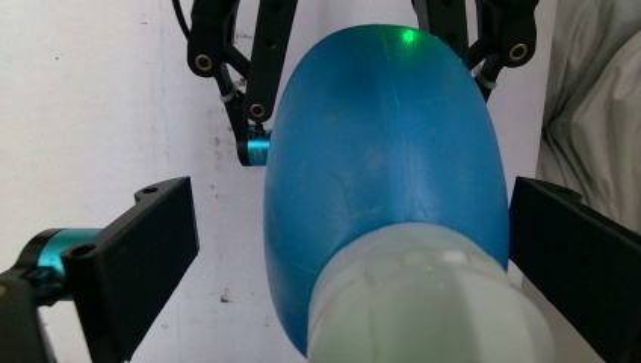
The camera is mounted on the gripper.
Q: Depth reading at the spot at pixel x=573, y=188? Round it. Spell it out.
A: thirty-nine centimetres
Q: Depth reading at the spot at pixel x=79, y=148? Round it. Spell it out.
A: twenty-six centimetres
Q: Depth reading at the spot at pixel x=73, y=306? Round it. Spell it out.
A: twenty-eight centimetres
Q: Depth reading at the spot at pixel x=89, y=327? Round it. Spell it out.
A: six centimetres
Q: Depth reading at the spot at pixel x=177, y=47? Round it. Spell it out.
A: twenty-five centimetres
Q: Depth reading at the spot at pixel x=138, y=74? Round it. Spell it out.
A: twenty-five centimetres
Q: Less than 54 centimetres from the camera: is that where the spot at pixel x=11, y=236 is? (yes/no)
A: yes
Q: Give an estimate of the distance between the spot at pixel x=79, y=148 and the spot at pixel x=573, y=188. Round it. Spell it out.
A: fifty-one centimetres
